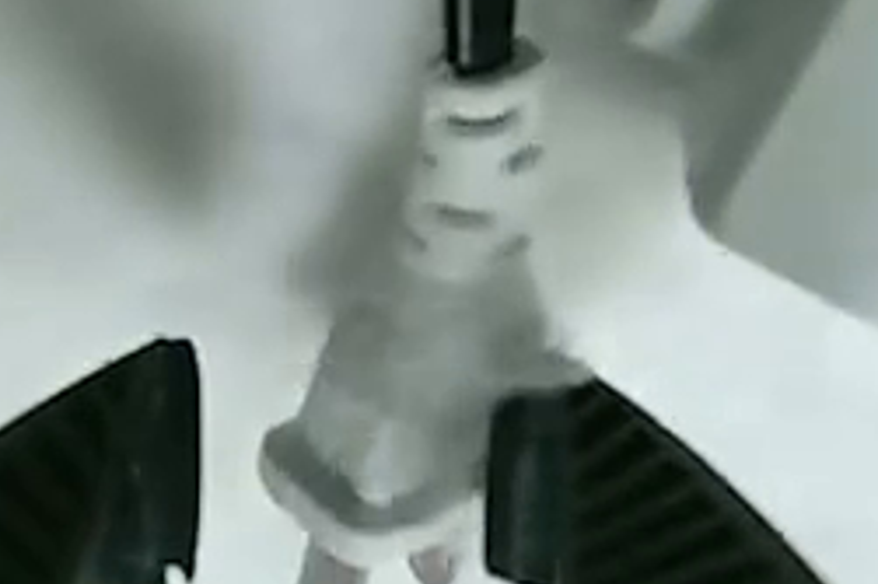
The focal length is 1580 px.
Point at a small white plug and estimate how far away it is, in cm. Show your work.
Location: (376, 466)
Edges: (344, 310), (519, 390)
Span in the image = √((519 - 344)² + (390 - 310)²) = 192 px
Real span ≈ 1.5 cm
Distance from the camera = focal length × real span / span in the image = 1580 × 1.5 / 192 = 12.3 cm
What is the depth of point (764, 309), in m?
0.125
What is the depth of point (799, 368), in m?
0.128
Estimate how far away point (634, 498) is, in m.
0.110
